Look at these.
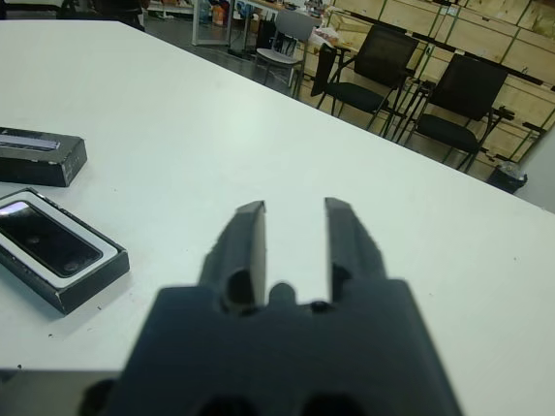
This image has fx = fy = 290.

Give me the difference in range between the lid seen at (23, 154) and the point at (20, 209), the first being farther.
about 1.9 inches
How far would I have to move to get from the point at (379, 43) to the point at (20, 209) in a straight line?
about 103.4 inches
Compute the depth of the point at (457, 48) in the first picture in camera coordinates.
about 85.7 inches
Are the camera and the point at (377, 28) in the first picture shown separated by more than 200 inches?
no
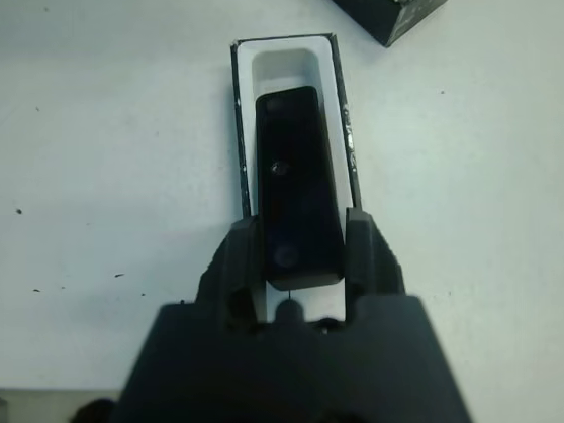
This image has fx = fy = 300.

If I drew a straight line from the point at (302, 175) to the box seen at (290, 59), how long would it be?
about 2.7 inches
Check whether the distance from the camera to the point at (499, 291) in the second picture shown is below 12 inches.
yes
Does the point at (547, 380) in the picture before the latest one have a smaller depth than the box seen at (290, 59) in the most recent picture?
no
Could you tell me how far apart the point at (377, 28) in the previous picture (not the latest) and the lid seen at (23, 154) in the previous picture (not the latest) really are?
about 103.0 inches
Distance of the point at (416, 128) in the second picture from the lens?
about 6.3 inches
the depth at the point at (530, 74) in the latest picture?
about 6.7 inches
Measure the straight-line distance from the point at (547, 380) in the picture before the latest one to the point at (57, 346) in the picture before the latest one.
about 14.8 inches
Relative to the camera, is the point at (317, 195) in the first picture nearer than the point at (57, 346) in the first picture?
no
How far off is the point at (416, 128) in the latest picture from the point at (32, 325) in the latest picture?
about 8.2 inches
